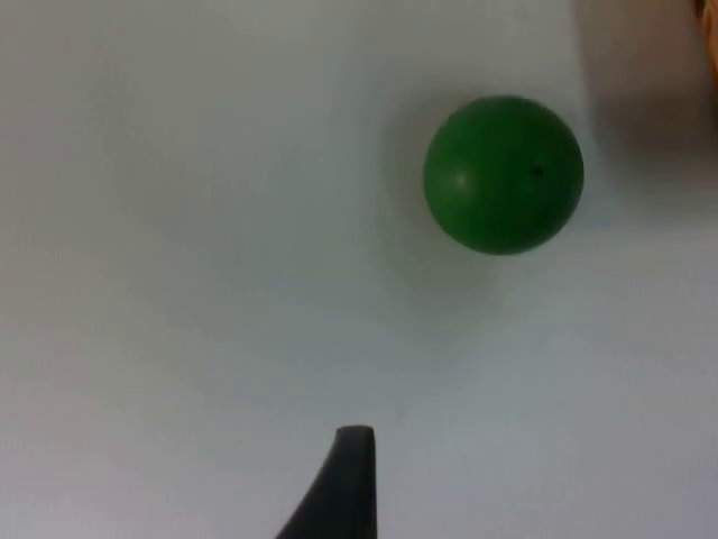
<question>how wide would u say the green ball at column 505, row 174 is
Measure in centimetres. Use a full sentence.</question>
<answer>From the image, the width of the green ball at column 505, row 174 is estimated at 4.3 centimetres.</answer>
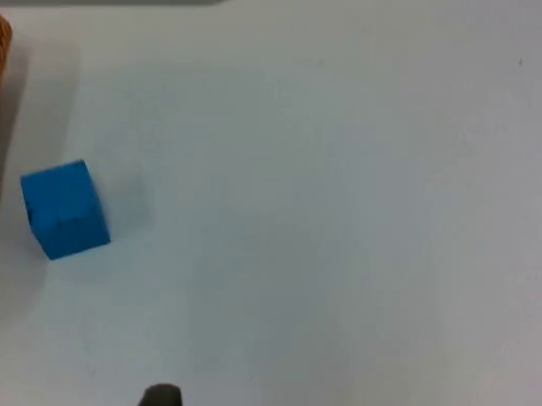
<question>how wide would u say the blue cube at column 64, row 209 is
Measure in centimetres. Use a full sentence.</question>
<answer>From the image, the width of the blue cube at column 64, row 209 is estimated at 5.2 centimetres.</answer>
